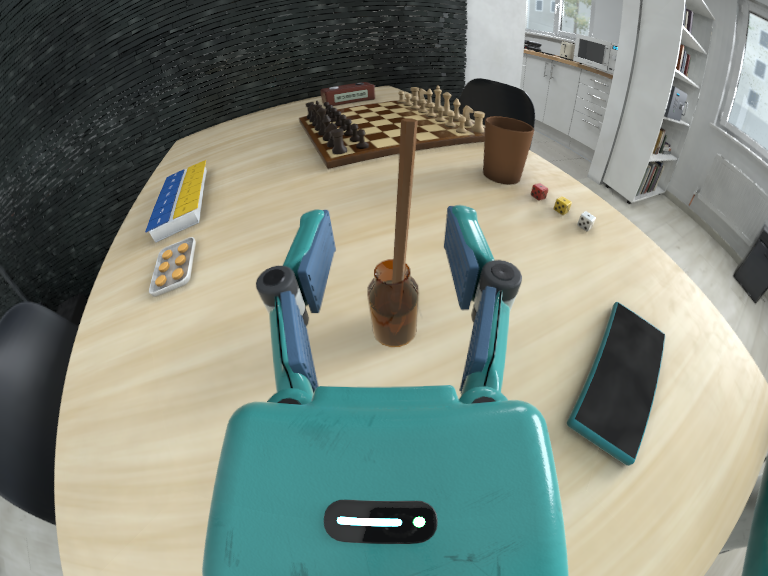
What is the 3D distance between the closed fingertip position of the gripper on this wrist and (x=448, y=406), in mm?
90

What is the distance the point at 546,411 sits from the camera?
0.184 metres

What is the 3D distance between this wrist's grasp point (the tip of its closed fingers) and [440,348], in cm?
12.3

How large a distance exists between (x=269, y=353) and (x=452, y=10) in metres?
1.303

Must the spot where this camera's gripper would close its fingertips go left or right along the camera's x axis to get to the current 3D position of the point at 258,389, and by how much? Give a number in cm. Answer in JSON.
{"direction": "left", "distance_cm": 10.0}

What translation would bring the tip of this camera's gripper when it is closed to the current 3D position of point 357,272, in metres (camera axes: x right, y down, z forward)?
(-0.028, 0.006, 0.153)

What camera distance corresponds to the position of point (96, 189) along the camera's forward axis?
72.6cm

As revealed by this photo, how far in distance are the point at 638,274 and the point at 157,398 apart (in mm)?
521

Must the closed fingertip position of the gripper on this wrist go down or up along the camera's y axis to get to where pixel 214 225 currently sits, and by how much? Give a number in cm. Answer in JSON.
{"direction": "up", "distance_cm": 6.7}

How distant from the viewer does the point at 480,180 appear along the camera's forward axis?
0.403 meters

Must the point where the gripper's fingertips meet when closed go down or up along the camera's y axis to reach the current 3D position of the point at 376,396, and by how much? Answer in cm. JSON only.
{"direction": "down", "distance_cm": 4.4}

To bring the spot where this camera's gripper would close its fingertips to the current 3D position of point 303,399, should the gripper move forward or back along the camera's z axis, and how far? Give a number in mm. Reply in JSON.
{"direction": "back", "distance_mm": 65}

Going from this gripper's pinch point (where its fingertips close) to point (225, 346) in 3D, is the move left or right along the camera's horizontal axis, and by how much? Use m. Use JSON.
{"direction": "left", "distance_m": 0.143}

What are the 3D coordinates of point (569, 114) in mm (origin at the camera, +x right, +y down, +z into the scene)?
(1791, -1675, 2162)

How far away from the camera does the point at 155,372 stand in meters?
0.217

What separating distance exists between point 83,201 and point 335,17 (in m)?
1.169

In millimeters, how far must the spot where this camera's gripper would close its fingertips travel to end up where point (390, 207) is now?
239

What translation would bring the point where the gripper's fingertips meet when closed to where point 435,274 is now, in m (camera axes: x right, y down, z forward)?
(0.047, 0.008, 0.146)

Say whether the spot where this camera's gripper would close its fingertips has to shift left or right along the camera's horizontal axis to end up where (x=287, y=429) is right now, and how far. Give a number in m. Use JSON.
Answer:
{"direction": "left", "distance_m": 0.021}

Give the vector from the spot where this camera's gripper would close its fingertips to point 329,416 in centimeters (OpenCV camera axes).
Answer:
(-1.3, 4.6, -8.0)
